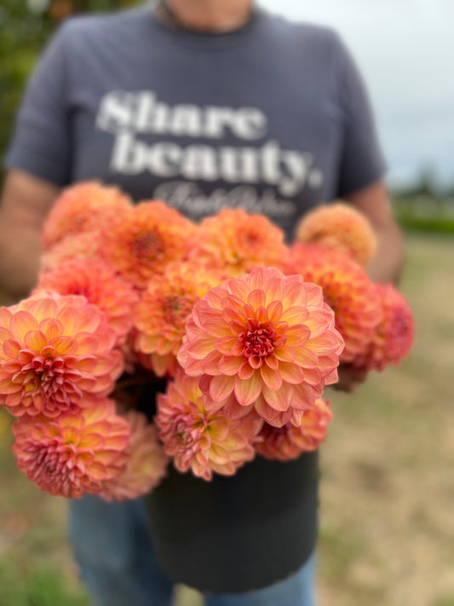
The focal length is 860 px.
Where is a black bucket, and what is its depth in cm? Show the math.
Pixel: (236, 524)
Edge pixels: (154, 545), (316, 504)
Size in the image = sqrt((316 - 154)^2 + (545 - 504)^2) = 167 px
True size: about 19.2 cm
Distance = focal length * true size / size in the image = 860 * 19.2 / 167 = 98.9 cm
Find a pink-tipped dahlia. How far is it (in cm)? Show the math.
Pixel: (263, 344)
Edge pixels: (186, 337), (340, 353)
Size in the image = sqrt((340 - 186)^2 + (353 - 337)^2) = 155 px
True size: about 13.7 cm
Distance = focal length * true size / size in the image = 860 * 13.7 / 155 = 76.0 cm
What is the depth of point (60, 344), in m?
0.822
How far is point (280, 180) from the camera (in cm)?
141.5
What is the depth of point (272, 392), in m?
0.768
